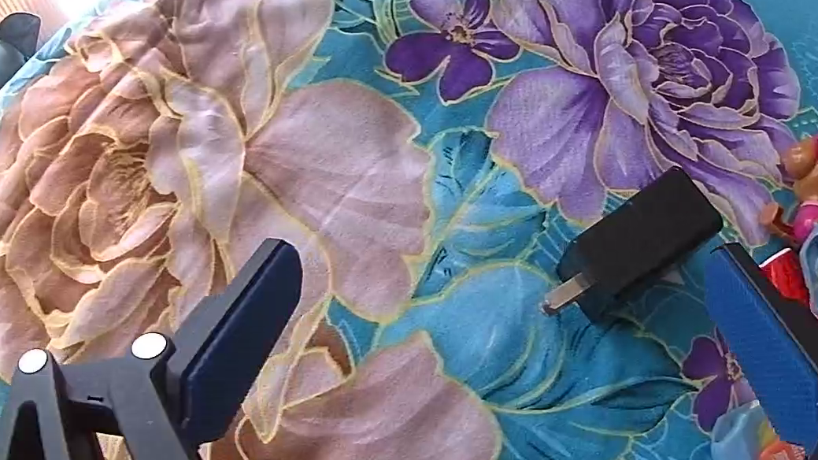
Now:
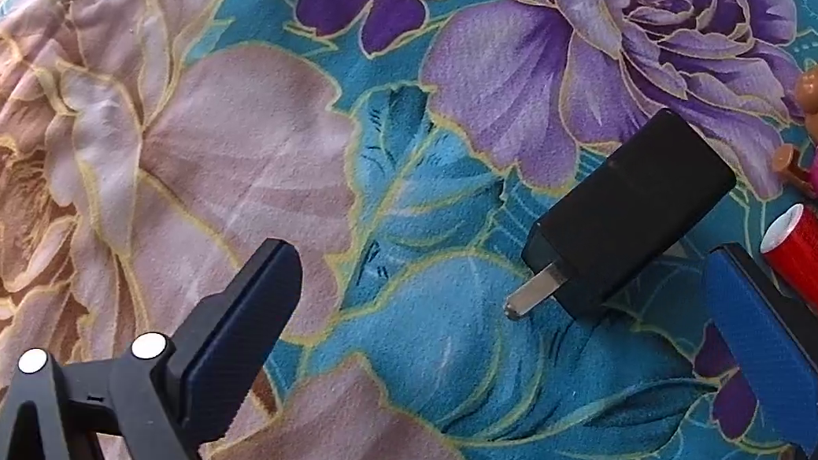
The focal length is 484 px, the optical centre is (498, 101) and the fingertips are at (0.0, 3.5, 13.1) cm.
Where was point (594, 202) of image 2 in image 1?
[614, 230]
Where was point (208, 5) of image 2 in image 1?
[307, 42]
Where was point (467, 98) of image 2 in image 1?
[522, 145]
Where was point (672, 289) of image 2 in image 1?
[670, 307]
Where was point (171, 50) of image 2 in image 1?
[273, 76]
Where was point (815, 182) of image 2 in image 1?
[795, 234]
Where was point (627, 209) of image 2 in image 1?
[639, 237]
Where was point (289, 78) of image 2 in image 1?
[377, 113]
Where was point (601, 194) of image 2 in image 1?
[620, 225]
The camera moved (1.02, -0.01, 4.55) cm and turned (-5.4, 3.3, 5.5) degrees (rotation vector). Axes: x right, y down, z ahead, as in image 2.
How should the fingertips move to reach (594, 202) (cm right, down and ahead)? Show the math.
Match in image 1: (614, 230)
Lens distortion: too large to triangulate
Depth by eye: about 11.5 cm
Right of the camera = (x - centre x) * depth / focal length = (594 - 498) * 11.5 / 484 = 2.3 cm
Down from the camera = (y - centre y) * depth / focal length = (202 - 101) * 11.5 / 484 = 2.4 cm
From the fingertips = (right, down, depth) - fingertips = (2.3, 2.4, 11.5) - (0.0, 3.5, 13.1) = (2.3, -1.1, -1.6) cm
Is that point where the fingertips would close? maybe
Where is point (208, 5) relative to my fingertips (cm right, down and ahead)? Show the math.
Match in image 1: (307, 42)
Lens distortion: too large to triangulate
Depth by eye: about 17.6 cm
Right of the camera: about -12.3 cm
Down from the camera: about -4.1 cm
From the fingertips = (right, down, depth) - fingertips = (-12.3, -4.1, 17.6) - (0.0, 3.5, 13.1) = (-12.3, -7.6, 4.5) cm
Is that point where the fingertips would close? no
